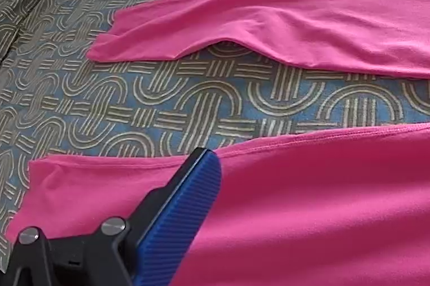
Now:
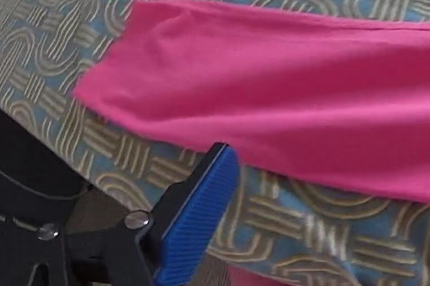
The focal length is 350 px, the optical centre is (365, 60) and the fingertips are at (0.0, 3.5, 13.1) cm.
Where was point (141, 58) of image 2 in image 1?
[39, 207]
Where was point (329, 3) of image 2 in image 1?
[150, 143]
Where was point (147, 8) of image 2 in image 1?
[37, 166]
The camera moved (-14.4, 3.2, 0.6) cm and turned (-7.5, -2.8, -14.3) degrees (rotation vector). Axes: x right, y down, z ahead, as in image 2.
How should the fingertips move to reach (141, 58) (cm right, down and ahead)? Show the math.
In image 1: (39, 207)
Lens distortion: too large to triangulate
Depth by eye ~ 19.6 cm
Right of the camera ~ -14.7 cm
Down from the camera ~ -0.1 cm
From the fingertips = (right, down, depth) - fingertips = (-14.7, -0.1, 19.6) - (0.0, 3.5, 13.1) = (-14.7, -3.6, 6.5) cm
Is that point where the fingertips would close? no
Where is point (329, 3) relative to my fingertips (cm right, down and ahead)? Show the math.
In image 1: (150, 143)
Lens distortion: too large to triangulate
Depth by eye ~ 24.5 cm
Right of the camera = (x - centre x) * depth / focal length = (329 - 365) * 24.5 / 350 = -2.5 cm
Down from the camera = (y - centre y) * depth / focal length = (3 - 60) * 24.5 / 350 = -4.0 cm
From the fingertips = (right, down, depth) - fingertips = (-2.5, -4.0, 24.5) - (0.0, 3.5, 13.1) = (-2.5, -7.5, 11.4) cm
Is that point where the fingertips would close? no
